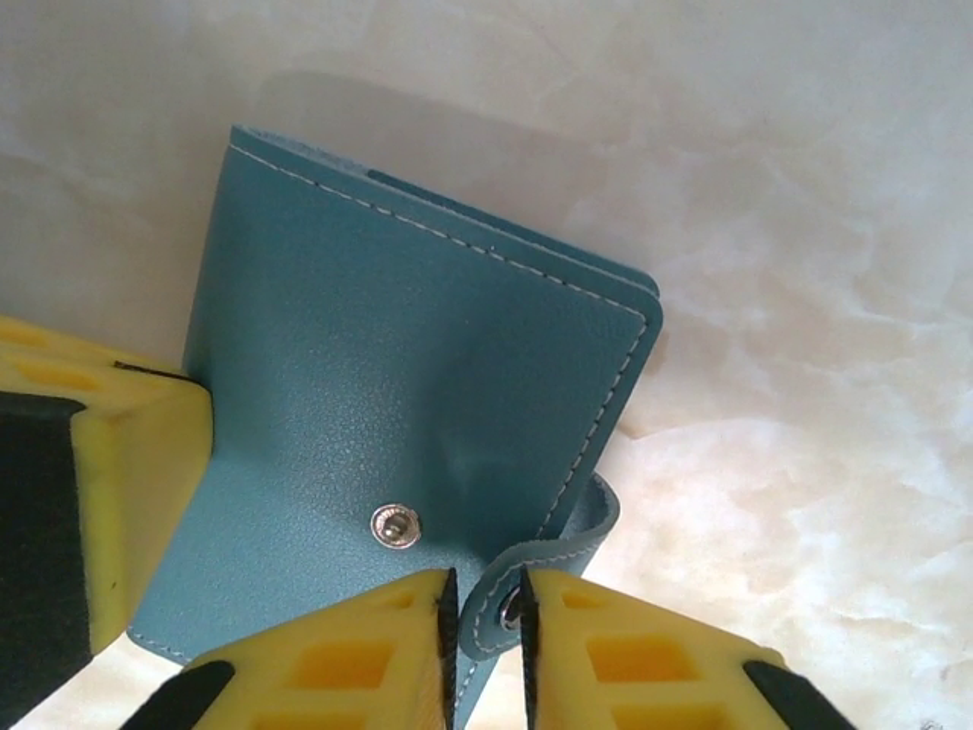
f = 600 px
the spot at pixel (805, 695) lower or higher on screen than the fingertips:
lower
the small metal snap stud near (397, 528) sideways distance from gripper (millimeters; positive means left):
16
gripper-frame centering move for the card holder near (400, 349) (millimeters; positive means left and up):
14, 35
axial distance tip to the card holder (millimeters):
16
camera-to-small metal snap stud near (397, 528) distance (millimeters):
101
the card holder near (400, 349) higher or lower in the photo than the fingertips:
higher
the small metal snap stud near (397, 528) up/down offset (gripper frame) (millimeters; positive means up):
4
